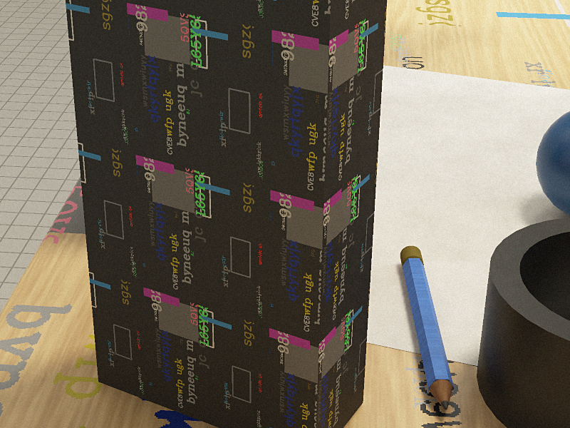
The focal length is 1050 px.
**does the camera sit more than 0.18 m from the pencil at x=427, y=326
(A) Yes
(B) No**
(A) Yes

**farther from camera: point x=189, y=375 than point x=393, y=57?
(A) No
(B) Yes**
(A) No

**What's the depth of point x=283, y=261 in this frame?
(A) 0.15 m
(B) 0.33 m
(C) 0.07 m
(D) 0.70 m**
(B) 0.33 m

